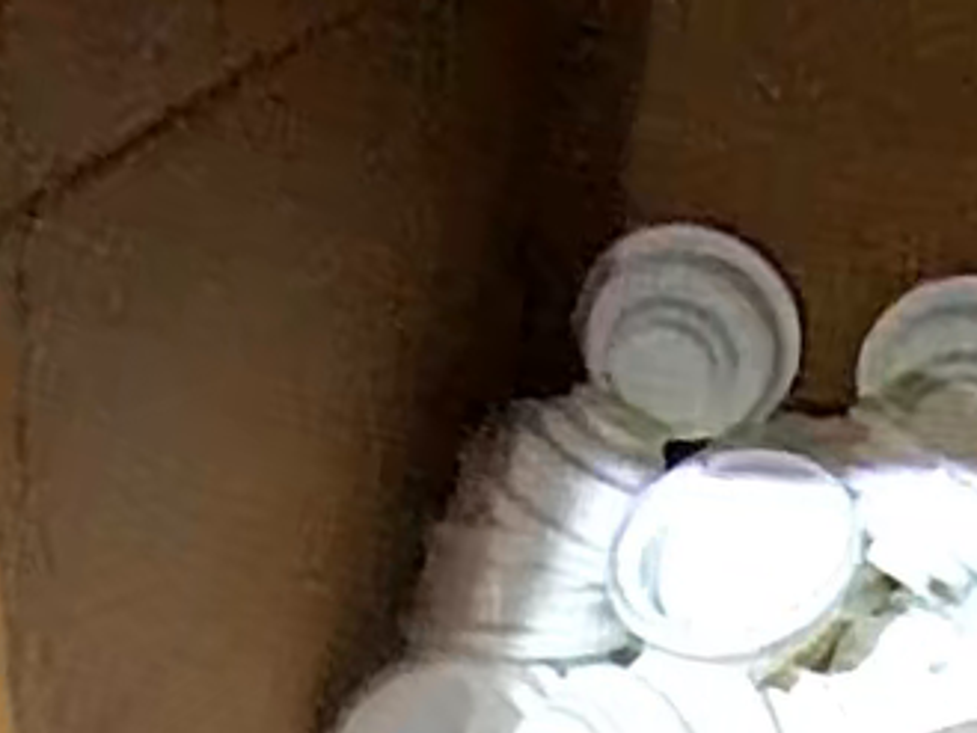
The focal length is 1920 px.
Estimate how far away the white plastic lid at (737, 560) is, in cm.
62.9
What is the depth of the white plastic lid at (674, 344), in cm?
67.6
